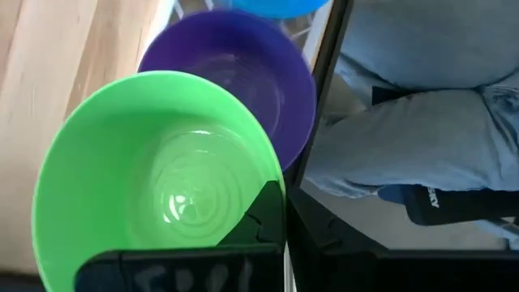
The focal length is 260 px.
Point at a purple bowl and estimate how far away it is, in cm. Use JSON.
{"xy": [242, 77], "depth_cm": 21.4}
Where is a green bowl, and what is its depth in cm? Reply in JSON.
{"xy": [154, 169], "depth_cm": 14.3}
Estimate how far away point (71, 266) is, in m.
0.110
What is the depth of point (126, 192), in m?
0.141
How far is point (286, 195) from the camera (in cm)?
9.2
